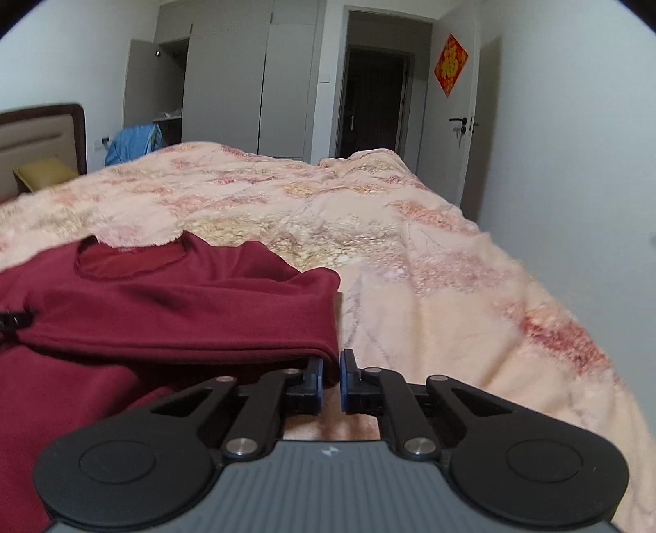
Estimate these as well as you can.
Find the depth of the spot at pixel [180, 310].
19 cm
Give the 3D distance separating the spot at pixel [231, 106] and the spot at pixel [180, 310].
280 cm
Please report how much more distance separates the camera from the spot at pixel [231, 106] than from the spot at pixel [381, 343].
209 cm
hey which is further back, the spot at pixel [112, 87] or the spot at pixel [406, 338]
The spot at pixel [112, 87]
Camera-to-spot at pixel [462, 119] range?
169 cm
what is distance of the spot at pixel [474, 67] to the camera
145 cm
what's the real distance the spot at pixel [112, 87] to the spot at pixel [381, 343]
306 cm
